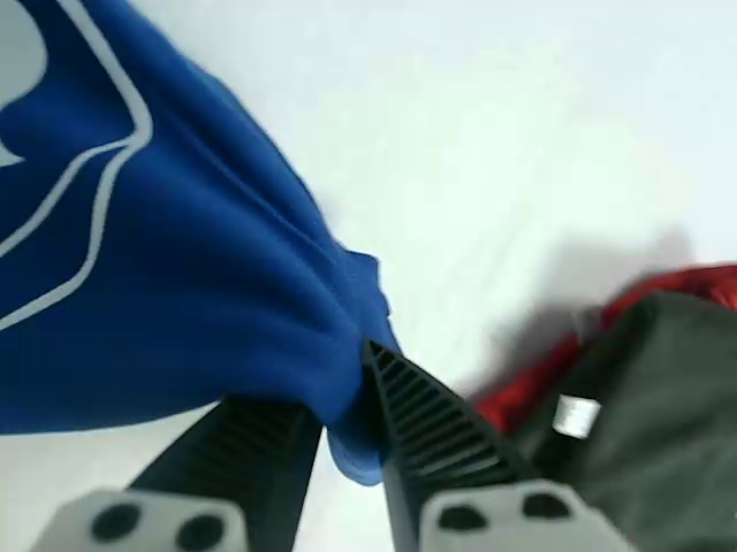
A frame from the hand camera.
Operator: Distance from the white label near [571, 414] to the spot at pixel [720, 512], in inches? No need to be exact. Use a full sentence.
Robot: The spot at pixel [720, 512] and the white label near [571, 414] sit about 3 inches from each other.
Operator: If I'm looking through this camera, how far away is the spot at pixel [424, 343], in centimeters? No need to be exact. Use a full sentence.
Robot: The range from the camera to the spot at pixel [424, 343] is 22 centimeters.
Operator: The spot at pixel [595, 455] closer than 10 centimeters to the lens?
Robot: No.
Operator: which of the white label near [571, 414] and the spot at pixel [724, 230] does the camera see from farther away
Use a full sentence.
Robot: Comparing the white label near [571, 414] with the spot at pixel [724, 230], the object at greater depth is the spot at pixel [724, 230].
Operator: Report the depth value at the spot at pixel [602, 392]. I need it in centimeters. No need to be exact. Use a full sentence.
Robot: The spot at pixel [602, 392] sits 20 centimeters from the camera.
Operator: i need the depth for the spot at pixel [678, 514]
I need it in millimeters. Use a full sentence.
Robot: The range from the camera to the spot at pixel [678, 514] is 206 millimeters.
